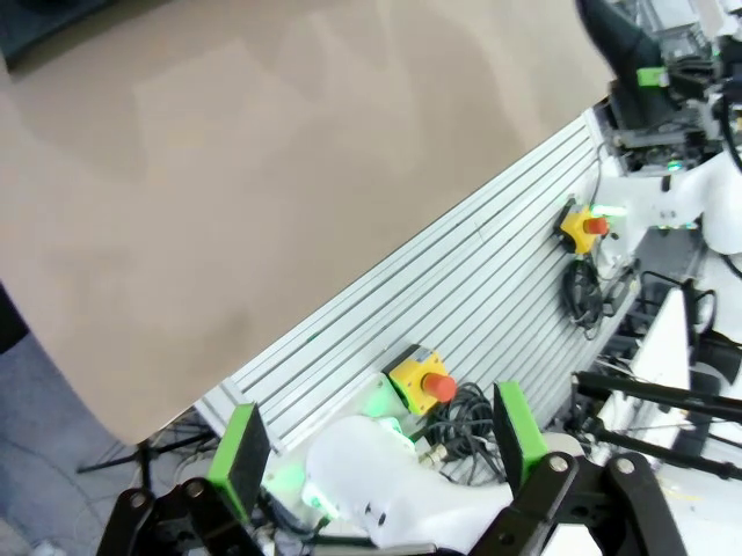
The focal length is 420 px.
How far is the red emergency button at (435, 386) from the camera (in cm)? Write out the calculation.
Actual size ≈ 4.9 cm
Edges: (422, 384), (456, 390)
Apparent size = √((456 − 422)² + (390 − 384)²) = 35 px
Distance = focal length × actual size / apparent size = 420 × 4.9 / 35 = 58.8 cm
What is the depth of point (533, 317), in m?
0.83
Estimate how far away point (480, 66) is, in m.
0.52
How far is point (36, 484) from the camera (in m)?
0.92
